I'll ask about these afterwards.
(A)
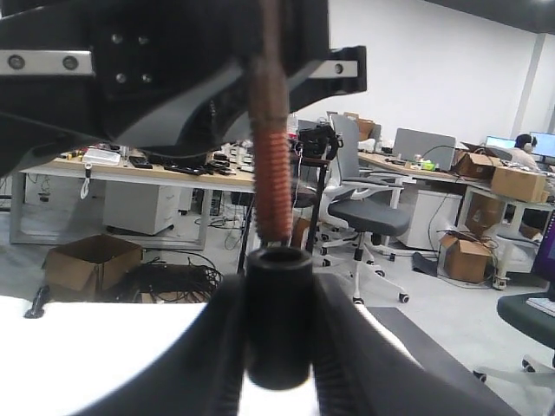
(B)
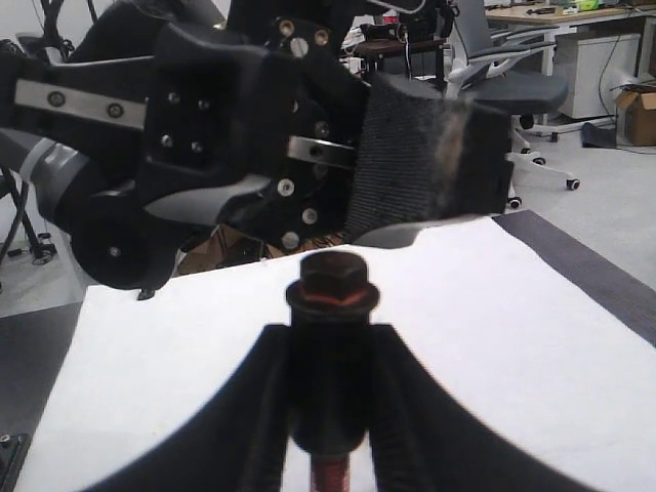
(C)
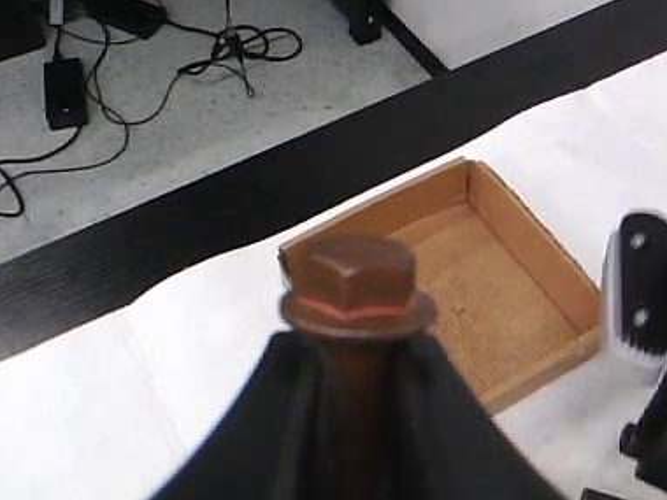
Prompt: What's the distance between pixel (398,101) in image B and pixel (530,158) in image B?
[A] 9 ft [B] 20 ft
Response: [A]

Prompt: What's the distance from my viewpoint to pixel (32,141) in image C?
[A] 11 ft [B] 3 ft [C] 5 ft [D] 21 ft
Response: [C]

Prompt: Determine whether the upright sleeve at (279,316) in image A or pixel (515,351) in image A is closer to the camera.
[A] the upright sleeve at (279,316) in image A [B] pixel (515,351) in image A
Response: [A]

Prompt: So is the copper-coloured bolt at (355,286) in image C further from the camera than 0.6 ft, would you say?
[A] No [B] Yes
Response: [A]

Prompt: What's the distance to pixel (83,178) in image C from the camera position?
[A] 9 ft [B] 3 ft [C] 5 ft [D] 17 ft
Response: [C]

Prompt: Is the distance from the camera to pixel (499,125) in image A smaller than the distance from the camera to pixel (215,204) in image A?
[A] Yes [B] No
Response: [B]

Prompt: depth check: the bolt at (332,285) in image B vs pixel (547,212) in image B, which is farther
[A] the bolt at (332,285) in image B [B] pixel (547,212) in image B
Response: [B]

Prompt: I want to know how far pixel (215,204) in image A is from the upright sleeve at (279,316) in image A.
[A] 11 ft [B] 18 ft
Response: [A]

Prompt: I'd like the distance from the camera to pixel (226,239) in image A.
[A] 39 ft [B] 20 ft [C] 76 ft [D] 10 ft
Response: [D]

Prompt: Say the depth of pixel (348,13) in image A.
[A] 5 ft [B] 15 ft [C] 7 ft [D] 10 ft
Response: [B]

